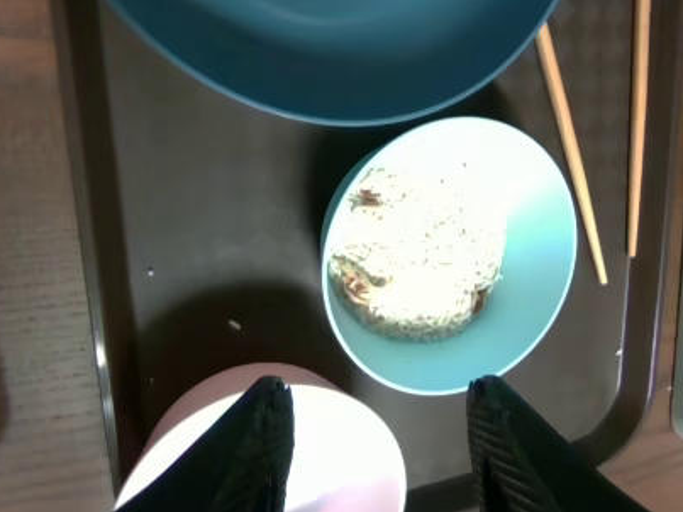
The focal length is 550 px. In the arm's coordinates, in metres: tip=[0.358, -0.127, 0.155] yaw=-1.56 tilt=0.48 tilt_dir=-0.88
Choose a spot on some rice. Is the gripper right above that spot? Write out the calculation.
Rice: at (422, 233)
Where the gripper would land: (237, 230)
Offset right in the picture: about 0.085 m
Offset up in the picture: about -0.005 m
Picture right, in the arm's axes = (cos(yaw), sin(yaw)) = (cos(-1.56), sin(-1.56)) = (0.011, -1.000)
Picture up, in the arm's axes = (-sin(yaw), cos(yaw)) = (1.000, 0.011)
Move = offset right * picture right + offset up * picture up = 0.085 * (0.011, -1.000) + (-0.005) * (1.000, 0.011) = (-0.004, -0.085) m
Target = tip + move = (0.358, -0.127) + (-0.004, -0.085) = (0.354, -0.212) m
Length of the move = sqrt((-0.004)^2 + (-0.085)^2) = 0.085 m
Lined up (within 0.02 m)? 0.085 >= 0.02, so no
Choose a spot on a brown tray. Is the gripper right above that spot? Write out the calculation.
Brown tray: at (207, 177)
Where the gripper would land: (237, 230)
Offset right in the picture: about -0.012 m
Offset up in the picture: about 0.024 m
Picture right, in the arm's axes = (cos(yaw), sin(yaw)) = (cos(-1.56), sin(-1.56)) = (0.011, -1.000)
Picture up, in the arm's axes = (-sin(yaw), cos(yaw)) = (1.000, 0.011)
Move = offset right * picture right + offset up * picture up = -0.012 * (0.011, -1.000) + 0.024 * (1.000, 0.011) = (0.024, 0.012) m
Target = tip + move = (0.358, -0.127) + (0.024, 0.012) = (0.382, -0.115) m
Length of the move = sqrt(0.024^2 + 0.012^2) = 0.027 m
Lined up (within 0.02 m)? 0.027 >= 0.02, so no
